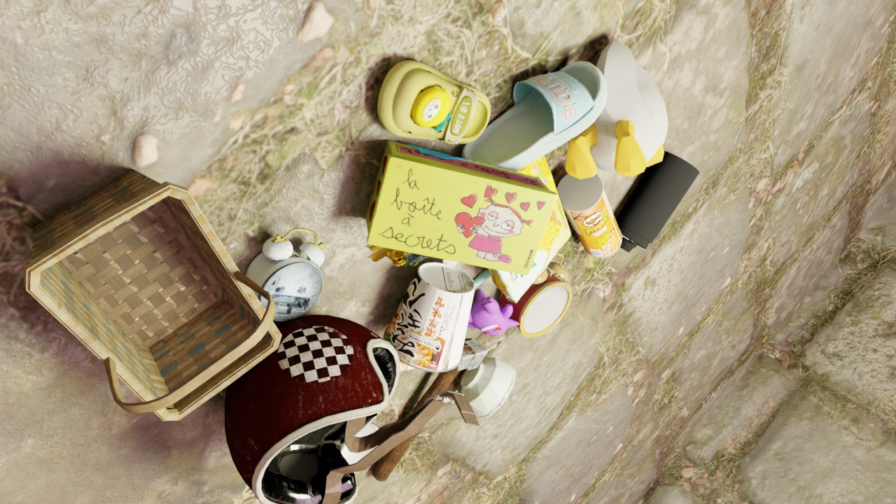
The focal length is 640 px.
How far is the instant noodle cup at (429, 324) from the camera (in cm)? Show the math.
Edge pixels: (440, 263), (419, 369)
Physical size parallel to the image plane ≈ 15.8 cm
Size in pixels = sqrt((440 - 419)^2 + (369 - 263)^2) = 108 px
Depth = focal length * physical size / size in pixels = 640 * 15.8 / 108 = 93.6 cm
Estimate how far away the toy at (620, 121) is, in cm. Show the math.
Edge pixels: (623, 44), (577, 178)
Physical size parallel to the image plane ≈ 22.4 cm
Size in pixels = sqrt((623 - 577)^2 + (178 - 44)^2) = 142 px
Depth = focal length * physical size / size in pixels = 640 * 22.4 / 142 = 101.0 cm
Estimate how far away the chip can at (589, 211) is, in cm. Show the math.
Edge pixels: (568, 174), (600, 258)
Physical size parallel to the image plane ≈ 15.5 cm
Size in pixels = sqrt((600 - 568)^2 + (258 - 174)^2) = 90 px
Depth = focal length * physical size / size in pixels = 640 * 15.5 / 90 = 110.2 cm
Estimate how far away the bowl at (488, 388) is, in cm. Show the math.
Edge pixels: (467, 400), (515, 368)
Physical size parallel to the image plane ≈ 10.4 cm
Size in pixels = sqrt((515 - 467)^2 + (400 - 368)^2) = 58 px
Depth = focal length * physical size / size in pixels = 640 * 10.4 / 58 = 114.8 cm
